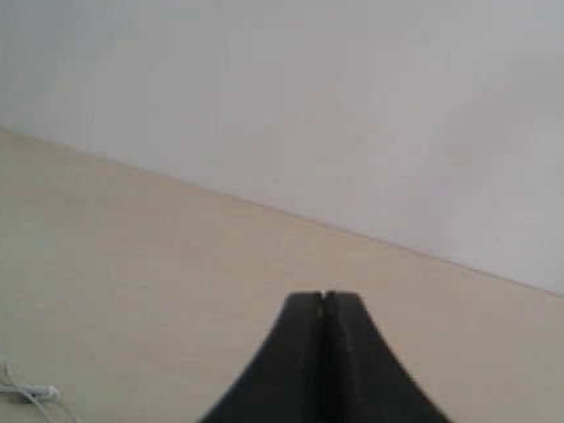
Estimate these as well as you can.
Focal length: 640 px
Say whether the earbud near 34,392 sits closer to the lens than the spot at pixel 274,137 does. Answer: yes
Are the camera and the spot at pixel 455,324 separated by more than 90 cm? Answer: no
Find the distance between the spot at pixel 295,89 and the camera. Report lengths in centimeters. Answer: approx. 63.5 cm
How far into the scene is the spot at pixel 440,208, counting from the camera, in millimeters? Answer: approx. 681 mm
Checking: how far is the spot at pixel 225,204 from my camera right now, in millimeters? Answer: approx. 683 mm
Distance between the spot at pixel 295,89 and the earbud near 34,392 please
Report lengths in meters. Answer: approx. 0.366 m
